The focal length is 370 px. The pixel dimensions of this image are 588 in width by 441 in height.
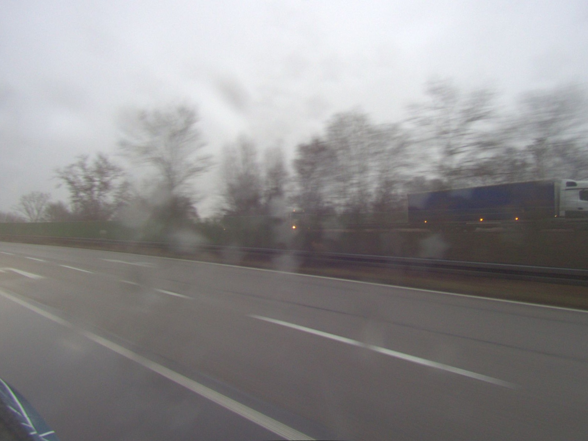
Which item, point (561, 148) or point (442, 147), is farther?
point (442, 147)

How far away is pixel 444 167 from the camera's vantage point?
2174cm

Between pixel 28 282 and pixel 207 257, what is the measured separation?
748cm

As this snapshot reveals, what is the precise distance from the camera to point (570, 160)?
1842 cm

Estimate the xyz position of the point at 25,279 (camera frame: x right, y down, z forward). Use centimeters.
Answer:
(-779, 166, 1096)

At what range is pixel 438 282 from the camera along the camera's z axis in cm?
854

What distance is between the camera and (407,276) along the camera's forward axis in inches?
372

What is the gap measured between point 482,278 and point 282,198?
87.8ft

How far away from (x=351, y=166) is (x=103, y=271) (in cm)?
2120

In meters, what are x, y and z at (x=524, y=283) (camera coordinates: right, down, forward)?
(4.96, 1.33, 7.72)

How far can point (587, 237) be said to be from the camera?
730 inches

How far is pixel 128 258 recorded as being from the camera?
18.0 m

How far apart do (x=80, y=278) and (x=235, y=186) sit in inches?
898

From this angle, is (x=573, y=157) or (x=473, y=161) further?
(x=473, y=161)

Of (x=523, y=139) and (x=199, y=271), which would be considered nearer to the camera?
(x=199, y=271)

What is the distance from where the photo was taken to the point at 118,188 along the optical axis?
40903mm

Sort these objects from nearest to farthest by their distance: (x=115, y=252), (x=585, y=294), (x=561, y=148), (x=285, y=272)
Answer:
(x=585, y=294) → (x=285, y=272) → (x=561, y=148) → (x=115, y=252)

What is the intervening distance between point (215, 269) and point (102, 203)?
106 feet

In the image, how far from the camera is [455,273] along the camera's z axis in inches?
335

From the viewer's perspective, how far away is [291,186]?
32798mm

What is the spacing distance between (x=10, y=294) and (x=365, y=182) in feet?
77.9

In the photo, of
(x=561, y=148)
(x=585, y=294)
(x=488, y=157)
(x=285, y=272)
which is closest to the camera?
(x=585, y=294)

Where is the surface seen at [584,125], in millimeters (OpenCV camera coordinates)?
(13783, -4368, 16870)
